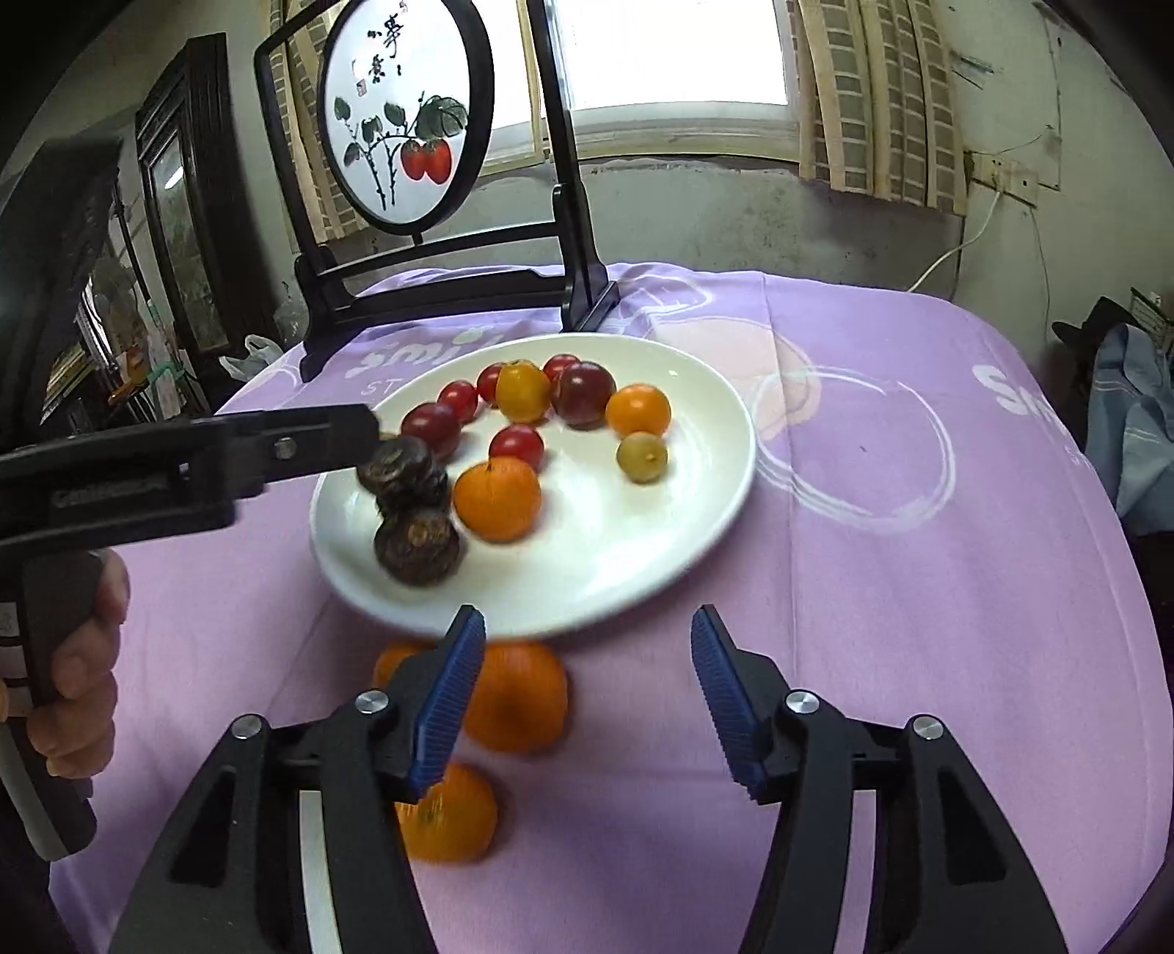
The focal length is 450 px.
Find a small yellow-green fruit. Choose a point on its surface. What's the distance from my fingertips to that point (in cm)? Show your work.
Where the fingertips would meet: pixel (593, 624), depth ≈ 12.9 cm
Small yellow-green fruit: pixel (642, 456), depth ≈ 23.2 cm
Ahead = object depth - fingertip depth = 23.2 - 12.9 = 10.3 cm
Right of the fingertips ≈ 2.6 cm
Down from the fingertips ≈ -5.9 cm
Total distance = √(ahead² + right² + down²) = √(10.3² + 2.6² + (-5.9)²) = 12.2 cm
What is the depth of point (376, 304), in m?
0.452
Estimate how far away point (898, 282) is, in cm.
73.8
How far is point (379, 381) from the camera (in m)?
0.379
